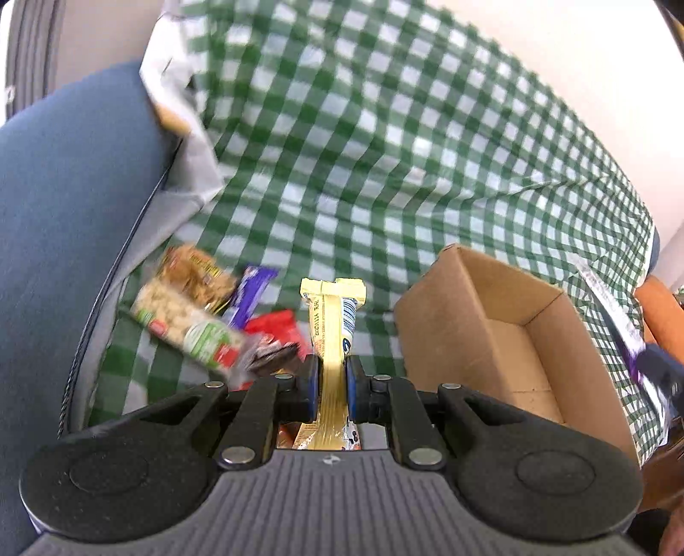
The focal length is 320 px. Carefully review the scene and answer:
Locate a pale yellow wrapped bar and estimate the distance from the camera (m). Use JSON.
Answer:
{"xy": [331, 325], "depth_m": 0.156}

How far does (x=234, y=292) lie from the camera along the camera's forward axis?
1.042 ft

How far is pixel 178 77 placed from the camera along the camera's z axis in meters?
0.310

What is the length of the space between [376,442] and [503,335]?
299 millimetres

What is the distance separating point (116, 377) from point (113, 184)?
0.167 m

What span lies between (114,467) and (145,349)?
0.226 m

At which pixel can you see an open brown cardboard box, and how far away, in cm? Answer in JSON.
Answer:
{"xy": [505, 342], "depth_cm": 44.4}

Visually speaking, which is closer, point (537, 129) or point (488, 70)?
point (488, 70)

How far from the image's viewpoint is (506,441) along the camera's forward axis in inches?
2.37

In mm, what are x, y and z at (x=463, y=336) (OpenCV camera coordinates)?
(128, 50, 292)

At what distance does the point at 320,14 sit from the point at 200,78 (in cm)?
22.0

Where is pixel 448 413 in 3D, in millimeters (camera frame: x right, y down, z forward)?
(32, 36, 80)

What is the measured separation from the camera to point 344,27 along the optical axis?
381 millimetres

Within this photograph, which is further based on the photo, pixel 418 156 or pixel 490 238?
pixel 490 238

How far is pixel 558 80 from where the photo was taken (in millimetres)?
529

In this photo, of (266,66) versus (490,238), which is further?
(490,238)

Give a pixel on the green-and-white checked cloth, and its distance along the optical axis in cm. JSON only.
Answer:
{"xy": [385, 150], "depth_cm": 48.4}

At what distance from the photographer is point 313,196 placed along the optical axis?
1.718 feet

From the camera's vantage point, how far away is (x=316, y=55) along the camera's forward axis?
1.198ft

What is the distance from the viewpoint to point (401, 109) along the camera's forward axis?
473 millimetres
